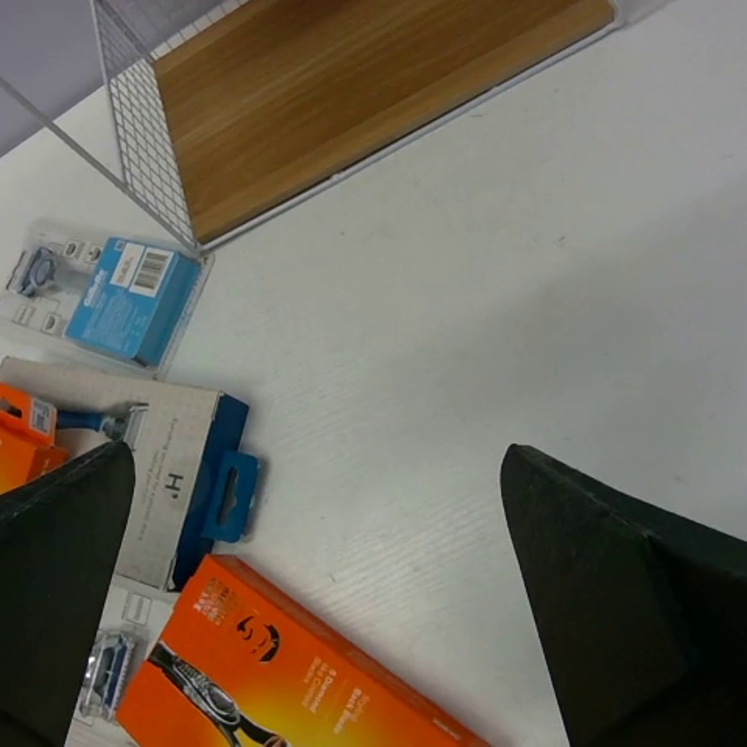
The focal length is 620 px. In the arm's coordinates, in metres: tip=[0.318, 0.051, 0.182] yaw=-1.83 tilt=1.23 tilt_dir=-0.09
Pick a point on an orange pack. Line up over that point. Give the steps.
Orange pack: pixel (246, 669)
Where the gripper would land: (466, 515)
Offset right in the picture ≈ -0.108 m
Offset up in the picture ≈ -0.073 m
Picture right, in the arm's axes = (cos(yaw), sin(yaw)) = (cos(-1.83), sin(-1.83)) = (-0.256, -0.967)
Picture up, in the arm's axes = (-sin(yaw), cos(yaw)) = (0.967, -0.256)
Move = offset right × picture right + offset up × picture up = -0.108 × (-0.256, -0.967) + (-0.073) × (0.967, -0.256) = (-0.043, 0.123) m
Target = tip + move = (0.318, 0.051) + (-0.043, 0.123) = (0.275, 0.174) m
Length of the move = √((-0.043)² + 0.123²) = 0.130 m
Lined up to begin with (within 0.02 m)? 0.130 ≥ 0.02, so no
